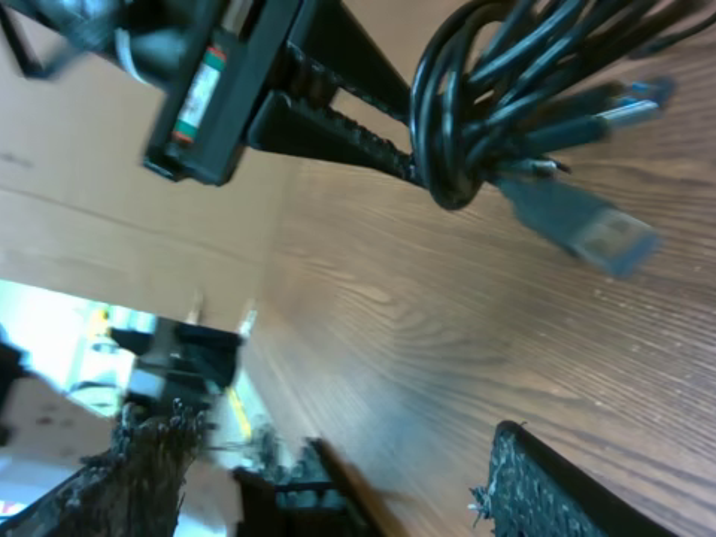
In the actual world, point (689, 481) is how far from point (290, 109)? 278 millimetres.
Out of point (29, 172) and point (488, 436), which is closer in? Point (488, 436).
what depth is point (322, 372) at 645 millimetres.
